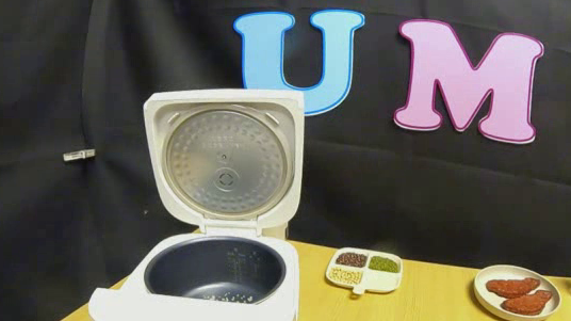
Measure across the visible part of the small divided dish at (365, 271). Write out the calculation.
Physical span ≈ 15.9 cm
Opposite edges: (327, 267), (400, 277)
Span in the image = √((400 − 327)² + (277 − 267)²) = 74 px
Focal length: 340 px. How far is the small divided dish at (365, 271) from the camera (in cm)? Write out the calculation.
Depth = focal length × physical span ÷ span in the image = 340 × 15.9 ÷ 74 = 73.1 cm
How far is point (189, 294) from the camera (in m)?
0.54
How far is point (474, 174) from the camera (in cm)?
73.5
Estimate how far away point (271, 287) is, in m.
0.52
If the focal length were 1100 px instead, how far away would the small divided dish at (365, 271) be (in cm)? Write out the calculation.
Depth = focal length × physical span ÷ span in the image = 1100 × 15.9 ÷ 74 = 236.4 cm
